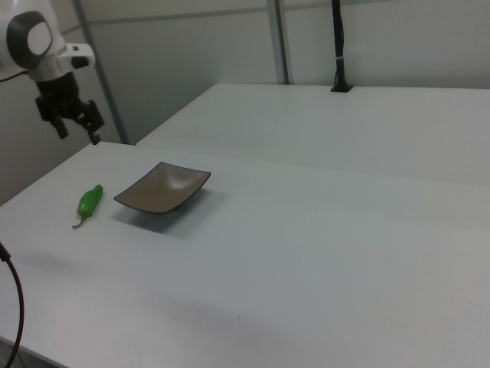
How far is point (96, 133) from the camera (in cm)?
100.8
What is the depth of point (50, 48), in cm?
87.2
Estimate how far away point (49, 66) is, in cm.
88.5
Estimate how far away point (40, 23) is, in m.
0.803
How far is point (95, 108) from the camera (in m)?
0.970
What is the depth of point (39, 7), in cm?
82.6
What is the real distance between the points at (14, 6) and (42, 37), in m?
0.061
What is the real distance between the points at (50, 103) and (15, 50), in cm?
18.6
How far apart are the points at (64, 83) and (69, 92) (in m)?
0.022
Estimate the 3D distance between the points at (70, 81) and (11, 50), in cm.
17.6
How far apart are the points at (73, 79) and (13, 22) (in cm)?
19.6
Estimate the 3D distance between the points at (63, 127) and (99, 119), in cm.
12.2
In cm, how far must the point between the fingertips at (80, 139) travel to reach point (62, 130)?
4.7
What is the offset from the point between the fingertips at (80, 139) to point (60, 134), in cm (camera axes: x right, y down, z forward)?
-4.7, -1.0, 0.1
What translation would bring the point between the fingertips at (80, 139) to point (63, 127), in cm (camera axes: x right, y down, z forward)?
-4.0, -2.7, 0.6
